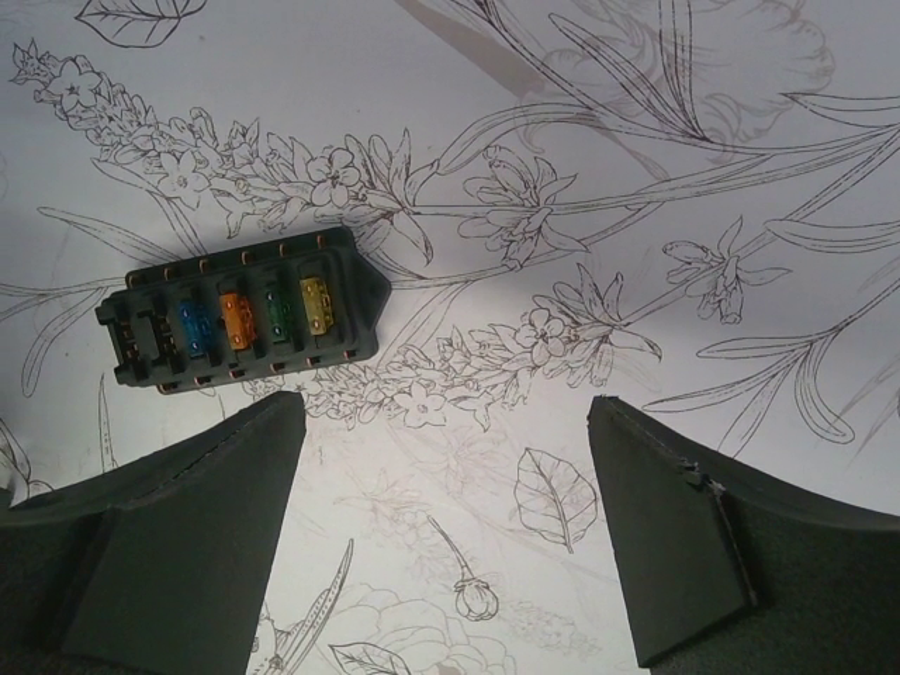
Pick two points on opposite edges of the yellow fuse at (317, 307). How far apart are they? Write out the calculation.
Real size ≈ 1.9 cm
Endpoints: (312, 278), (323, 333)
Apparent size = √((323 − 312)² + (333 − 278)²) = 56 px
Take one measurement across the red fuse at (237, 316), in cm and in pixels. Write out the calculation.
Real size ≈ 2.0 cm
Endpoints: (233, 292), (244, 349)
Apparent size = √((244 − 233)² + (349 − 292)²) = 58 px
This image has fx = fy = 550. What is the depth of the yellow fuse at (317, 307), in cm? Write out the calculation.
Depth = focal length × real size ÷ apparent size = 550 × 1.9 ÷ 56 = 18.7 cm
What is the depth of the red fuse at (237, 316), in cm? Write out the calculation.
Depth = focal length × real size ÷ apparent size = 550 × 2.0 ÷ 58 = 19.0 cm
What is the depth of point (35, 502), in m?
0.076
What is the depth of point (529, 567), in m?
0.239
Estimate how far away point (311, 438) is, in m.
0.236
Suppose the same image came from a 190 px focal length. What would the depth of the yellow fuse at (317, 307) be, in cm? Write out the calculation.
Depth = focal length × real size ÷ apparent size = 190 × 1.9 ÷ 56 = 6.4 cm
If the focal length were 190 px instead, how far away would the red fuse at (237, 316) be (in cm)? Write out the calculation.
Depth = focal length × real size ÷ apparent size = 190 × 2.0 ÷ 58 = 6.6 cm
